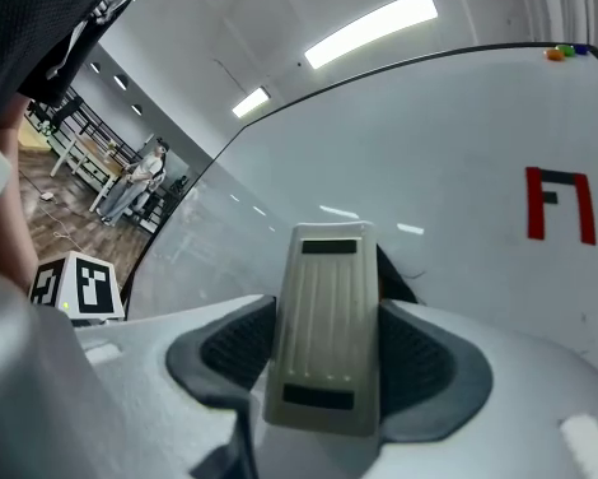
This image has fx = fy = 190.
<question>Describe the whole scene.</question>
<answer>A gripper with dark padded fingers holds a pale, ridged rectangular object with a black strip near each end, in front of a large whiteboard. Red and black strips are stuck on the board at the right, and a few small colourful items sit at its top corner. In the tilted background on the left, a person sits near a table in a room with a wood-look floor, and bright lights shine from the ceiling.</answer>
<question>Find the depth of the point at 327,320.</question>
<answer>roughly 9.2cm</answer>
<question>Quick one: depth of pixel 215,241?</question>
<answer>roughly 33.5cm</answer>
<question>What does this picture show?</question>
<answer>It shows a gripper holding a pale, ridged rectangular object up in front of a whiteboard, with a room and a seated person in the background.</answer>
<question>Estimate depth: pixel 308,222.</question>
<answer>roughly 20.0cm</answer>
<question>Next, the distance between pixel 308,222 and the point at 327,320.</question>
<answer>roughly 12.2cm</answer>
